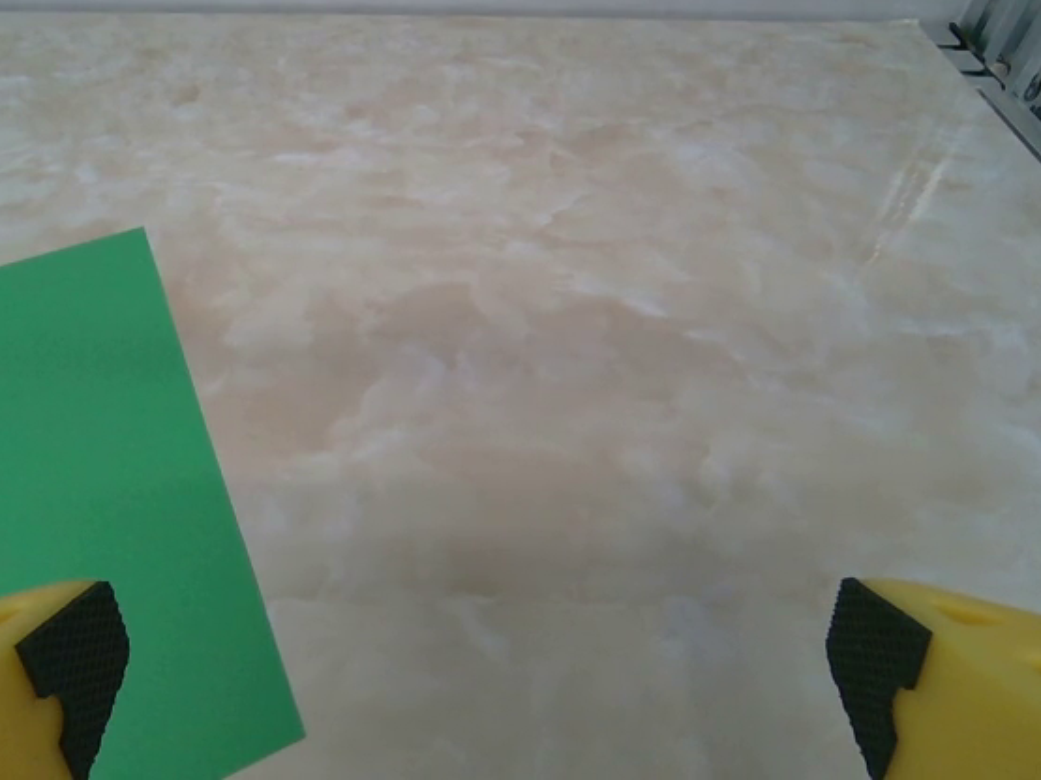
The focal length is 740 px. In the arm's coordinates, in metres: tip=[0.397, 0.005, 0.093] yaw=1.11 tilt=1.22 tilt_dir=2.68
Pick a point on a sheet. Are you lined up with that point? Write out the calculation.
Sheet: at (45, 480)
Where the gripper would land if lowered vertically: below the image
Gap right in the image ~ -0.118 m
Gap up in the image ~ 0.071 m
Image right, in the arm's axes = (cos(yaw), sin(yaw)) = (cos(1.11), sin(1.11)) = (0.445, 0.896)
Image up, in the arm's axes = (-sin(yaw), cos(yaw)) = (-0.896, 0.445)
Move = gap right * image right + gap up * image up = -0.118 * (0.445, 0.896) + 0.071 * (-0.896, 0.445) = (-0.116, -0.074) m
New position = tip + move = (0.397, 0.005) + (-0.116, -0.074) = (0.281, -0.069) m
Length of the move = sqrt((-0.116)**2 + (-0.074)**2) = 0.138 m
Lined up (within 0.02 m)? 0.138 >= 0.02, so no
